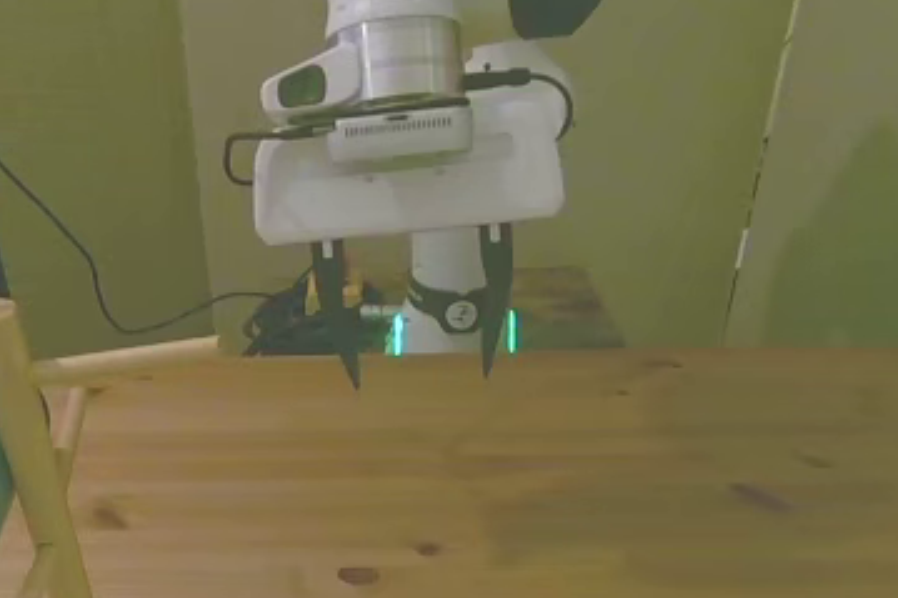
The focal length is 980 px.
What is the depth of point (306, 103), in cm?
61.3
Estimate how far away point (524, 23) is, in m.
0.664
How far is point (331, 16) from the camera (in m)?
0.615
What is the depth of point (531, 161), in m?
0.616
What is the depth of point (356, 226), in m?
0.636
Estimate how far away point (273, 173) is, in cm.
63.4
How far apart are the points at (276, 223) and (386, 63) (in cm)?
12.0
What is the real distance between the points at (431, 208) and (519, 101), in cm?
8.4
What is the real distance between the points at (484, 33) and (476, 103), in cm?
9.5
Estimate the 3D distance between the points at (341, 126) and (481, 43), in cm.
15.0
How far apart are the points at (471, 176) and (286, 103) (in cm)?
12.5
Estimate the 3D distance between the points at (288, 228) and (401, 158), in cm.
8.5
